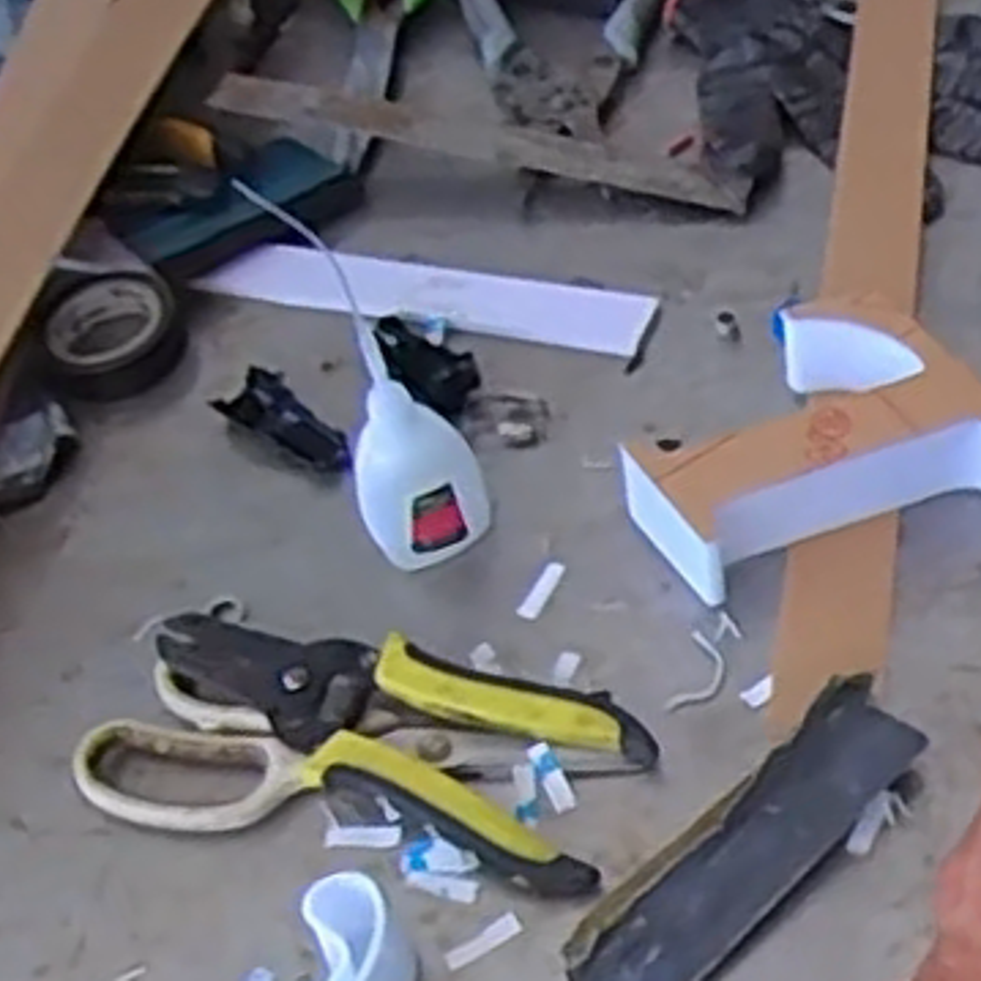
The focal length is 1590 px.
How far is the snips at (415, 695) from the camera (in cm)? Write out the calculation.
Endpoints: (167, 669), (598, 874)
Physical size ≈ 16.2 cm
Apparent size = √((598 − 167)² + (874 − 669)²) = 477 px
Distance = focal length × physical size / apparent size = 1590 × 16.2 / 477 = 54.0 cm
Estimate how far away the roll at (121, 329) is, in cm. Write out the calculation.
Endpoints: (39, 336), (186, 336)
Physical size ≈ 6.2 cm
Apparent size = 186 − 39 = 147 px
Distance = focal length × physical size / apparent size = 1590 × 6.2 / 147 = 67.1 cm
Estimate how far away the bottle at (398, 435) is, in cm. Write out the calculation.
Endpoints: (256, 190), (403, 570)
Physical size ≈ 14.5 cm
Apparent size = √((403 − 256)² + (570 − 190)²) = 407 px
Distance = focal length × physical size / apparent size = 1590 × 14.5 / 407 = 56.6 cm
